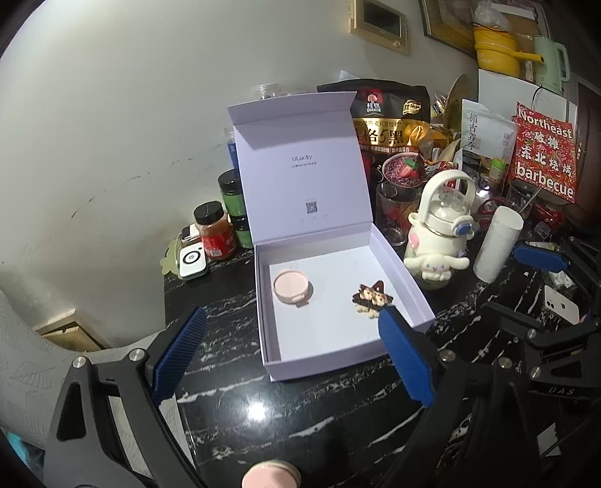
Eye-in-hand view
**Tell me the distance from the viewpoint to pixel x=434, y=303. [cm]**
32.0 centimeters

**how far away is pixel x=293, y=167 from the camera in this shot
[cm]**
39.2 centimeters

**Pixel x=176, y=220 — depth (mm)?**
521 millimeters

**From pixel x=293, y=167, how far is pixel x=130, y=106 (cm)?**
38.8 centimeters

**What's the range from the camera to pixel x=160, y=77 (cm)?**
33.6 centimeters

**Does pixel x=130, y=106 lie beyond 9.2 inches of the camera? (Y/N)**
Y

